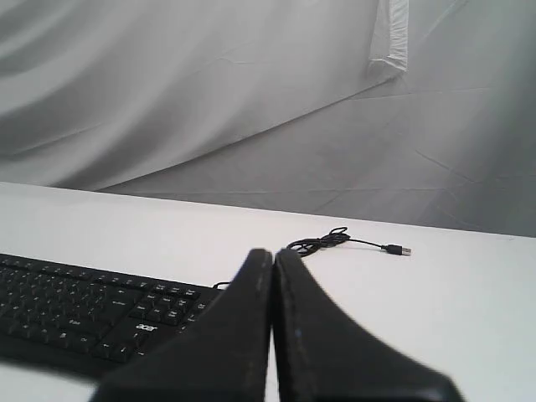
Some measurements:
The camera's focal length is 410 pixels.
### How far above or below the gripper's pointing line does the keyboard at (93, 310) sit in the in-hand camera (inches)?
Down by 8.1 in

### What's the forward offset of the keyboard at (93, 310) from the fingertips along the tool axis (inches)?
Roughly 10.5 in

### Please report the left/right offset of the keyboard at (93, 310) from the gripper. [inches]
Left by 7.2 in

